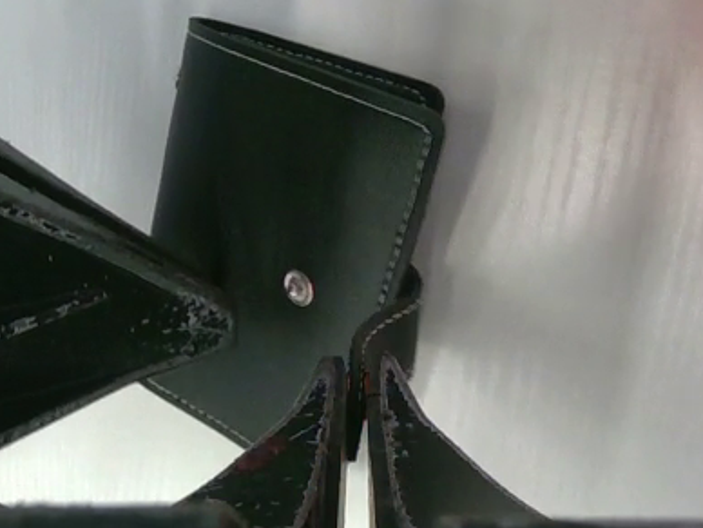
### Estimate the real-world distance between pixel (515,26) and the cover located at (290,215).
About 0.068 m.

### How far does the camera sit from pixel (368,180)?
About 0.161 m.

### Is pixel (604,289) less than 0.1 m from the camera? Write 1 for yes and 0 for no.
0

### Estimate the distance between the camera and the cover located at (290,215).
About 0.174 m.

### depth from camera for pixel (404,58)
About 0.171 m.

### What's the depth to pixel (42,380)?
About 0.154 m.

